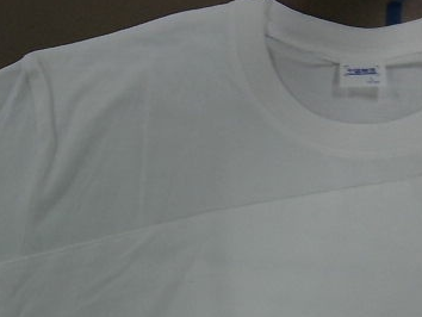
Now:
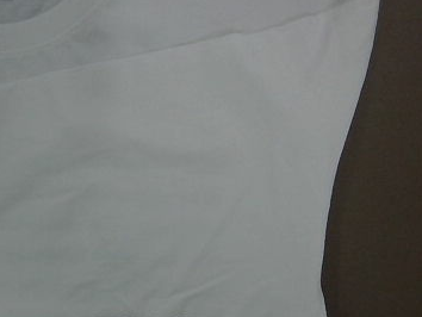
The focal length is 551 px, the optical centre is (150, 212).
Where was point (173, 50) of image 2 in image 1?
out of view
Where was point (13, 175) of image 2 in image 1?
[382, 290]
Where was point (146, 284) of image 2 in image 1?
out of view
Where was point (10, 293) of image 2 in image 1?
out of view
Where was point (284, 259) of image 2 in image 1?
out of view
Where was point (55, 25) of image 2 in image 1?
out of view
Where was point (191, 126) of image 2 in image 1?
out of view
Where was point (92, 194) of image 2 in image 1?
out of view
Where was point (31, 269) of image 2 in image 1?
out of view
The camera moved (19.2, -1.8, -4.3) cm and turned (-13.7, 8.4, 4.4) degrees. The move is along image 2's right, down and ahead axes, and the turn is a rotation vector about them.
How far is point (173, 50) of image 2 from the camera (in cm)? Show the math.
In image 1: out of view, so can't triangulate
Depth by eye ≈ 40.4 cm
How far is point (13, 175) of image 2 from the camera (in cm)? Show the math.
In image 1: (382, 290)
Lens distortion: small
Without the rotation = (382, 290) rotated by (13.7, -8.4, -4.4) degrees = (291, 143)
Shift in x = 291 - 13 = 278 px
Pixels from centre = 291 - 150 = 141 px
Depth = (focal length · move right - pixels from centre · move ahead) / shift = (551 · 19.2 - 141 · (-4.3)) / 278 = (10579.2 - (-606.3)) / 278 = 11185.5 / 278 = 40.2 cm
